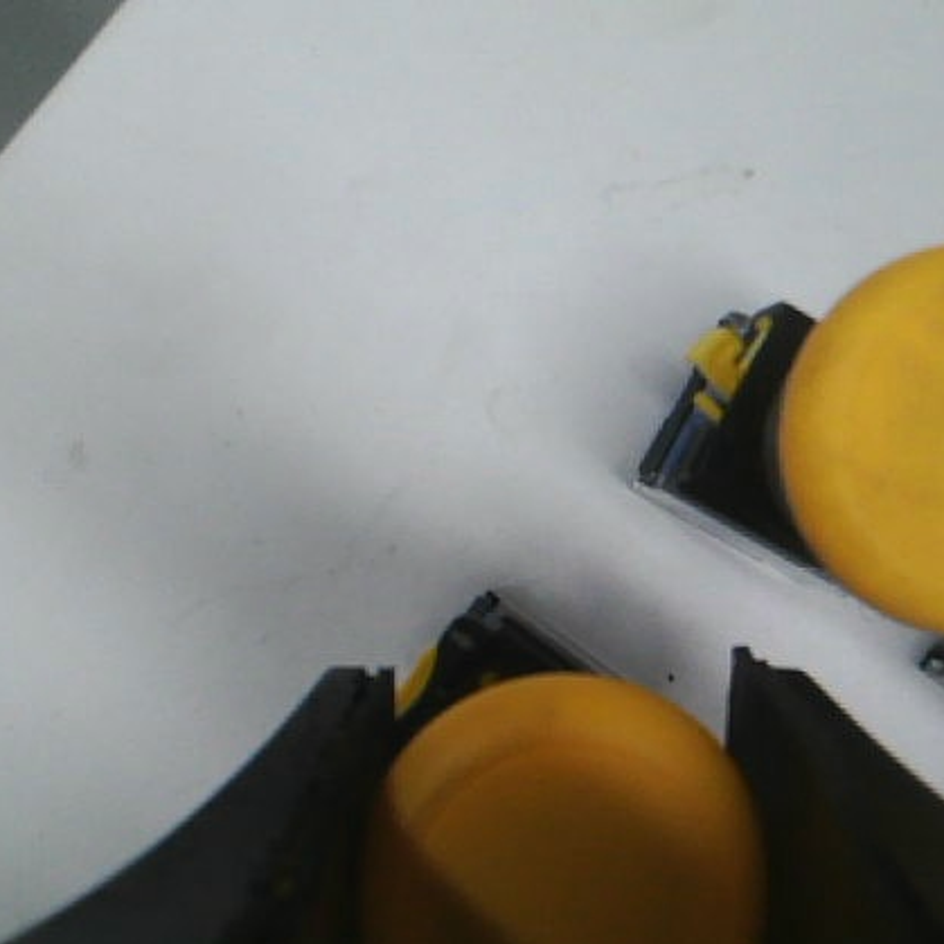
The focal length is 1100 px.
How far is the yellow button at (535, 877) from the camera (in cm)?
10.5
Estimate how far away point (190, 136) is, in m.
0.168
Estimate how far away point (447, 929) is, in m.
0.100
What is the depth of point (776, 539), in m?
0.146
